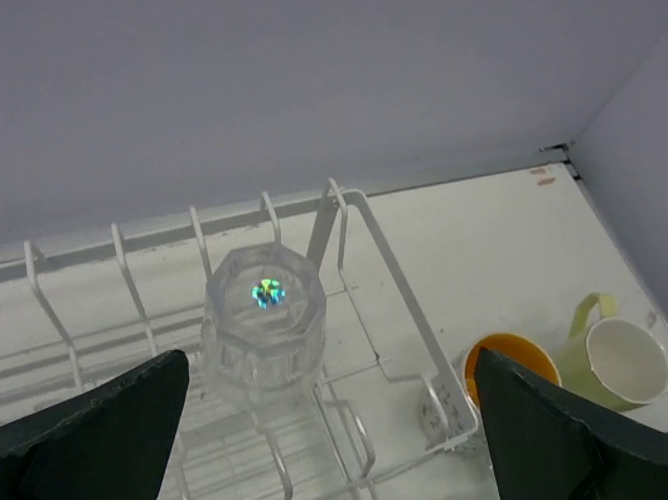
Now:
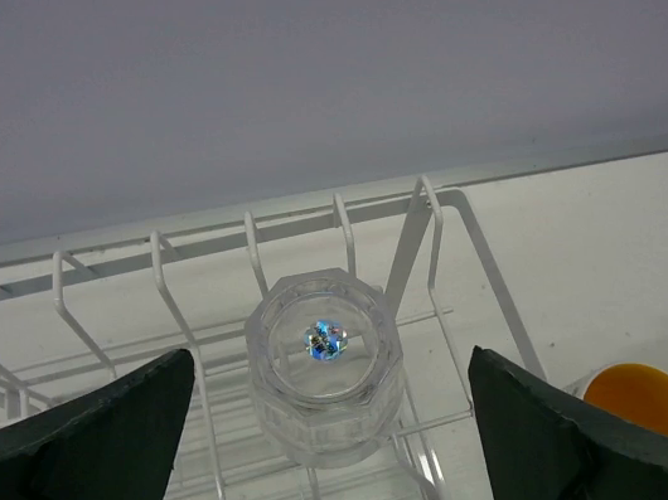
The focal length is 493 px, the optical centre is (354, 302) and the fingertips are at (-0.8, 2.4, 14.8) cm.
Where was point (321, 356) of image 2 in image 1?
[265, 306]
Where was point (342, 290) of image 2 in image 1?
[276, 259]
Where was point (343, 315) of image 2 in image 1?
[279, 278]
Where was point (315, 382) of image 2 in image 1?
[261, 328]
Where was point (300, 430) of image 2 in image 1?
[252, 365]
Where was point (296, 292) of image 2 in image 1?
[241, 263]
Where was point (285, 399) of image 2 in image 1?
[240, 340]
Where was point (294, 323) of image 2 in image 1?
[242, 284]
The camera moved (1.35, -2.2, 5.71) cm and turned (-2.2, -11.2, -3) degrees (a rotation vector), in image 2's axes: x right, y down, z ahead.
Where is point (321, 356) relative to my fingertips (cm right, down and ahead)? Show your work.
Same point in image 1: (265, 306)
Lens distortion: small
Corrected for the turn = (265, 306) rotated by (2.2, 11.2, 3) degrees = (363, 285)
Parallax in y = 285 - 356 = -71 px
Pixels from centre = 285 - 302 = -17 px
Depth = (focal length · move down - pixels from centre · move ahead) / parallax = (493 · (-2.2) - (-17) · 5.71) / (-71) = (-1084.6 - (-97.07)) / (-71) = -987.53 / (-71) = 13.9 cm
Right of the camera = (x - centre x) · depth / focal length = (321 - 354) · 13.9 / 493 = -0.9 cm
Down from the camera = (y - centre y) · depth / focal length = (356 - 302) · 13.9 / 493 = 1.5 cm
Offset = (right, down, depth) - fingertips = (-0.9, 1.5, 13.9) - (-0.8, 2.4, 14.8) = (-0.1, -0.9, -0.9) cm
Would the fingertips close on that exact spot? maybe
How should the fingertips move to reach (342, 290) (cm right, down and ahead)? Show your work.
Same point in image 1: (276, 259)
Lens distortion: small
Corrected for the turn = (276, 259) rotated by (2.2, 11.2, 3) degrees = (376, 239)
Parallax in y = 239 - 290 = -51 px
Pixels from centre = 239 - 302 = -63 px
Depth = (focal length · move down - pixels from centre · move ahead) / parallax = (493 · (-2.2) - (-63) · 5.71) / (-51) = (-1084.6 - (-359.73)) / (-51) = -724.87 / (-51) = 14.2 cm
Right of the camera = (x - centre x) · depth / focal length = (342 - 354) · 14.2 / 493 = -0.3 cm
Down from the camera = (y - centre y) · depth / focal length = (290 - 302) · 14.2 / 493 = -0.3 cm
Offset = (right, down, depth) - fingertips = (-0.3, -0.3, 14.2) - (-0.8, 2.4, 14.8) = (0.5, -2.7, -0.6) cm
Would the fingertips close on that exact spot? no
